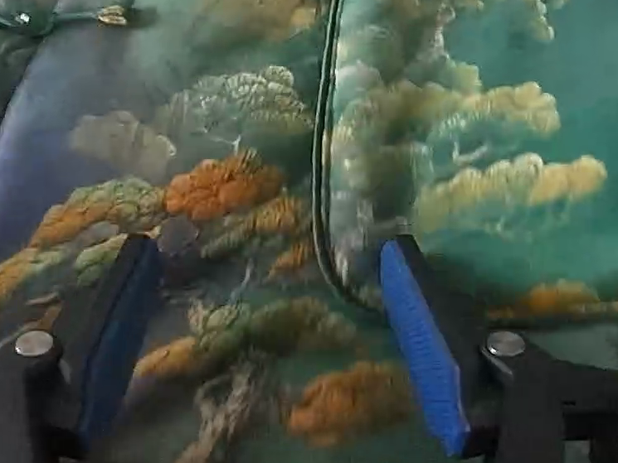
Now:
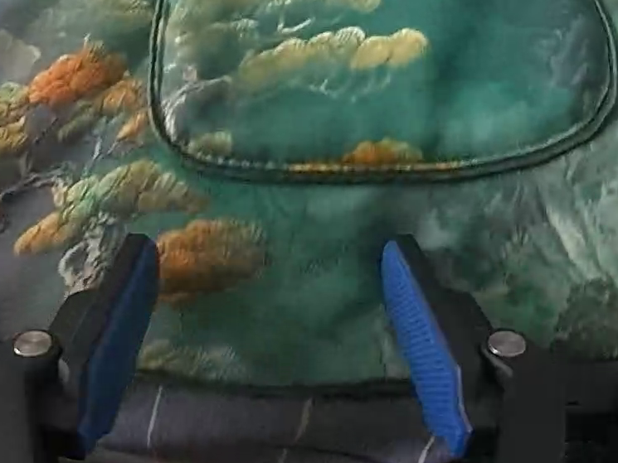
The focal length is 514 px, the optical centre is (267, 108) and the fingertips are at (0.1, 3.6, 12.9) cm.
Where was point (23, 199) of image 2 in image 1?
[155, 319]
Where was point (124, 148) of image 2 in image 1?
[285, 280]
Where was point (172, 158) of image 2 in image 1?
[340, 301]
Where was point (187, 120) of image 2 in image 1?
[361, 266]
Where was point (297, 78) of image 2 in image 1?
[473, 216]
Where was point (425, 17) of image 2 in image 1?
[602, 143]
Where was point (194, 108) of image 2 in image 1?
[370, 253]
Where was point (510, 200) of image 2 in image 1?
out of view
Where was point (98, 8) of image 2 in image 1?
[245, 103]
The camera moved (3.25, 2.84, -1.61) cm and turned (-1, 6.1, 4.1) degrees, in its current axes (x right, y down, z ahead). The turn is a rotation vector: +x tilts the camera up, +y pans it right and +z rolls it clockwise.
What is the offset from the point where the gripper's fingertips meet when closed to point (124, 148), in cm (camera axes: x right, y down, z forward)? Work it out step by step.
Match in image 1: (285, 280)
Lens distortion: small
Corrected for the turn = (285, 280) rotated by (1, -6.1, -4.1) degrees = (242, 270)
Disparity in y = 270 − 148 = 122 px
Pixels from centre = 270 − 108 = 162 px
Depth = (focal length × move down − pixels from centre × move ahead) / disparity = (514 × 2.84 − 162 × (-1.61)) / 122 = (1459.76 − (-260.82)) / 122 = 1720.58 / 122 = 14.1 cm
Right of the camera = (x − centre x) × depth / focal length = (124 − 267) × 14.1 / 514 = -3.9 cm
Down from the camera = (y − centre y) × depth / focal length = (148 − 108) × 14.1 / 514 = 1.1 cm
Offset = (right, down, depth) − fingertips = (-3.9, 1.1, 14.1) − (0.1, 3.6, 12.9) = (-4.0, -2.5, 1.2) cm
Between the fingers? no
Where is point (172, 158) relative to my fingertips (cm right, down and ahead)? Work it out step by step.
Match in image 1: (340, 301)
Lens distortion: small
Corrected for the turn = (340, 301) rotated by (1, -6.1, -4.1) degrees = (298, 285)
Disparity in y = 285 − 158 = 127 px
Pixels from centre = 285 − 108 = 177 px
Depth = (focal length × move down − pixels from centre × move ahead) / disparity = (514 × 2.84 − 177 × (-1.61)) / 127 = (1459.76 − (-284.97)) / 127 = 1744.73 / 127 = 13.7 cm
Right of the camera = (x − centre x) × depth / focal length = (172 − 267) × 13.7 / 514 = -2.5 cm
Down from the camera = (y − centre y) × depth / focal length = (158 − 108) × 13.7 / 514 = 1.3 cm
Offset = (right, down, depth) − fingertips = (-2.5, 1.3, 13.7) − (0.1, 3.6, 12.9) = (-2.6, -2.3, 0.8) cm
Between the fingers? no
